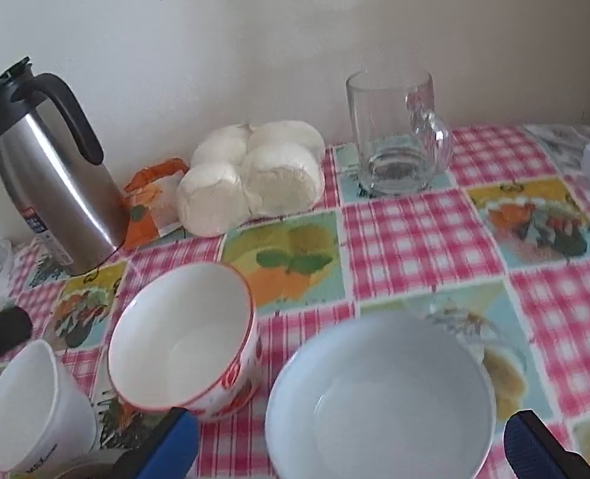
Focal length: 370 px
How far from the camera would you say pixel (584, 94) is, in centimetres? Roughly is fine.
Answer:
approximately 41 centimetres
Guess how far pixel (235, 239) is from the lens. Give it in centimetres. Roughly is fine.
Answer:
approximately 37 centimetres
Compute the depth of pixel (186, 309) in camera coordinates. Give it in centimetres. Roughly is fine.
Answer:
approximately 28 centimetres
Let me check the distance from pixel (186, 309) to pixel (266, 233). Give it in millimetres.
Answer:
approximately 122 millimetres
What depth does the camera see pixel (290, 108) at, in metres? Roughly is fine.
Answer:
approximately 0.48 metres
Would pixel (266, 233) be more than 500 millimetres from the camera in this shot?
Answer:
no
